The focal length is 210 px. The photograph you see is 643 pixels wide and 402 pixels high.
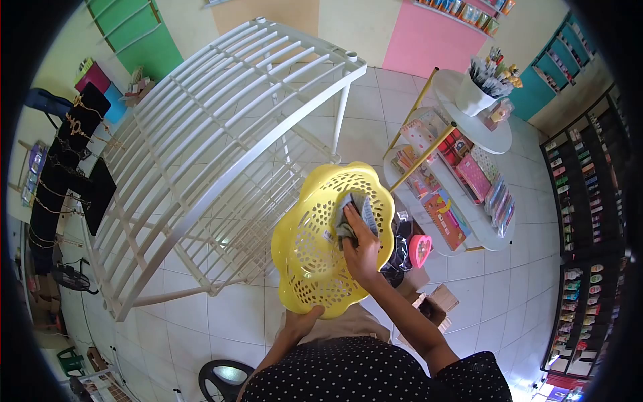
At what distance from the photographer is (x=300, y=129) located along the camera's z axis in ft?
1.467

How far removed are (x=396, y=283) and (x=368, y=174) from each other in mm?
562

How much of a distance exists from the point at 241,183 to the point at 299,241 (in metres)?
0.200

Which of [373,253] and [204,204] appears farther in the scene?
[204,204]

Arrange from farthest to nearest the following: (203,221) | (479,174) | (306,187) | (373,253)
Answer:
(479,174), (203,221), (373,253), (306,187)

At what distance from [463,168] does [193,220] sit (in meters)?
0.745

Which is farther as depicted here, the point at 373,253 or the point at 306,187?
the point at 373,253

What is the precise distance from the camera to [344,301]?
0.353 meters

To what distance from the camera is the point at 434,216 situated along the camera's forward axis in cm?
82.6

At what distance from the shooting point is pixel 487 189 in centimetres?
51.2

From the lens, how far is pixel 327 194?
35.0 cm

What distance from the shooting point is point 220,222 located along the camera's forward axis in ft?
1.318

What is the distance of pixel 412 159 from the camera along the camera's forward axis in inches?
30.11

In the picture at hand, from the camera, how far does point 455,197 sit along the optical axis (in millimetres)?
546

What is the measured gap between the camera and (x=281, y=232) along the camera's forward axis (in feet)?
0.771

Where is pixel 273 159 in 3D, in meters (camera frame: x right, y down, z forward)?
(-0.110, -0.108, 0.438)

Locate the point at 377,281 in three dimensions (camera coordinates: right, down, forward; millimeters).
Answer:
(97, 130, 340)

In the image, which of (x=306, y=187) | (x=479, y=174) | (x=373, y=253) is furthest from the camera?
(x=479, y=174)

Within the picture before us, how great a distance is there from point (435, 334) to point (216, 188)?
1.716 feet

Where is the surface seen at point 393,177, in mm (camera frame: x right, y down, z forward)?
(303, -130, 840)

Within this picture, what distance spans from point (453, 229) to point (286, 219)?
859mm

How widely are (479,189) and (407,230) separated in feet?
1.027
